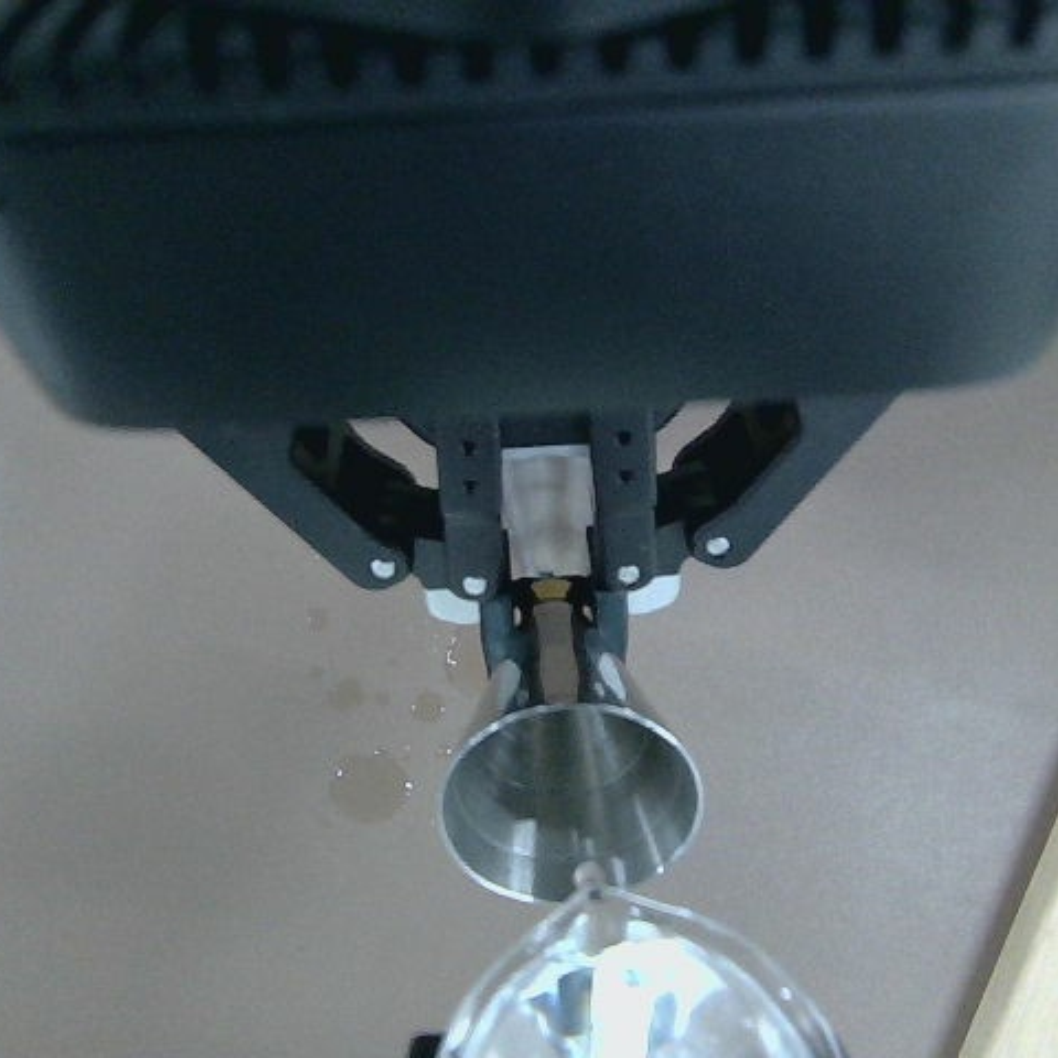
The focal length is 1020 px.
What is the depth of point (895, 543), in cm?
38.7
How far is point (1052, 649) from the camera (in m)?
0.40
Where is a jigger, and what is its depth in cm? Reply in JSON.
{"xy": [569, 799], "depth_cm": 21.4}
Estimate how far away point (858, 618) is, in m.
0.39
